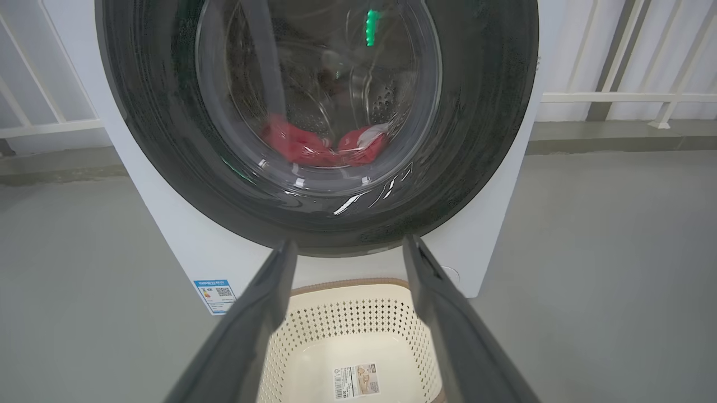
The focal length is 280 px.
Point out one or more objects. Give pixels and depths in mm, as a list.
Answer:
- door (475, 167): 353 mm

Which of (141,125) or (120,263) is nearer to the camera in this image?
(141,125)

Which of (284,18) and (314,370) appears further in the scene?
(314,370)

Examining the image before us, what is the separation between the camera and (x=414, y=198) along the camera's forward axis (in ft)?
1.252

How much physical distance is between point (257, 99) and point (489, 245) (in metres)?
0.469

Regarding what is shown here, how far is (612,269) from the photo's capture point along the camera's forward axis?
638 mm

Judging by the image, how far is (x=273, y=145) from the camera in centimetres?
45.8

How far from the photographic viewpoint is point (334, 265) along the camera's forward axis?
50.4cm

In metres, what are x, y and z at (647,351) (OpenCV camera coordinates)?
(0.539, 0.288, 0.469)

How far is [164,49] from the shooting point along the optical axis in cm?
30.0

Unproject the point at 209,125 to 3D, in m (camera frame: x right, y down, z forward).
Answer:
(-0.195, -0.094, 0.363)

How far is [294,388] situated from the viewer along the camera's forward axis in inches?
18.54

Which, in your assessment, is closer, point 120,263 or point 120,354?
point 120,354

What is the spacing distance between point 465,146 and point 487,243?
0.235 meters

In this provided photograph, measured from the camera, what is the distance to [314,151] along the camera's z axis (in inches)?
18.67

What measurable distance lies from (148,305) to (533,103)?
2.793ft

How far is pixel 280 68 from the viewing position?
402 mm

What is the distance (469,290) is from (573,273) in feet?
0.953
